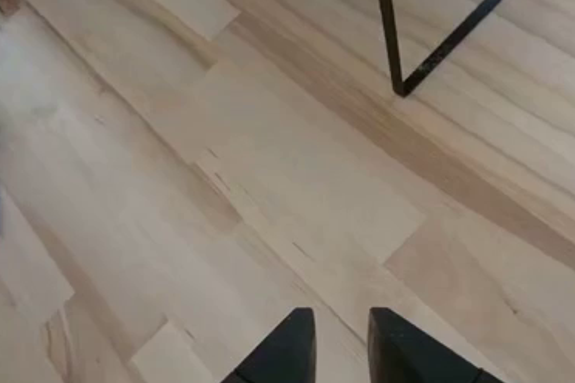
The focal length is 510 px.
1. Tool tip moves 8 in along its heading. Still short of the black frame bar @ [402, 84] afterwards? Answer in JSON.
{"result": true}
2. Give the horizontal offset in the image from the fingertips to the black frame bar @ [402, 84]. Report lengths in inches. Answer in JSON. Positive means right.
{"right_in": 2.6}
